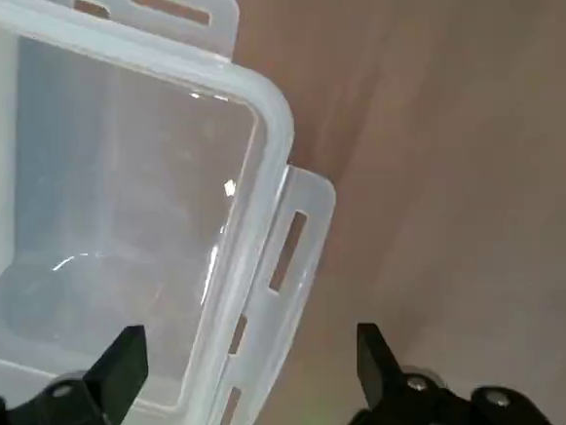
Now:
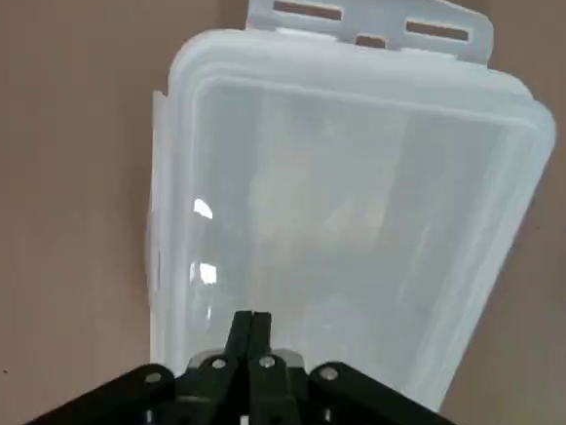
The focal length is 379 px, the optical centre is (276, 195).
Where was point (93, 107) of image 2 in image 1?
out of view
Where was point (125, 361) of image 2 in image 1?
out of view
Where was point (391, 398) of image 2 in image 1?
on the gripper
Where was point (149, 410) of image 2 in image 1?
on the gripper
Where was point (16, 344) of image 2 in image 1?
out of view
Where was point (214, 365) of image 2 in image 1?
on the gripper
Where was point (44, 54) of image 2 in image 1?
out of view
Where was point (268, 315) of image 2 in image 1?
on the gripper
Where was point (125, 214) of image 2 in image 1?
out of view
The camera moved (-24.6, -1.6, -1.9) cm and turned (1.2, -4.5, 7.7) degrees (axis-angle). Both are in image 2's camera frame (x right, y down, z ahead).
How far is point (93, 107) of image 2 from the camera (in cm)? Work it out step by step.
In image 1: out of view, so can't triangulate
Depth by eye ≈ 25.9 cm
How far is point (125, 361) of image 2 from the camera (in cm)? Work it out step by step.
In image 1: out of view, so can't triangulate
Depth by eye ≈ 35.1 cm
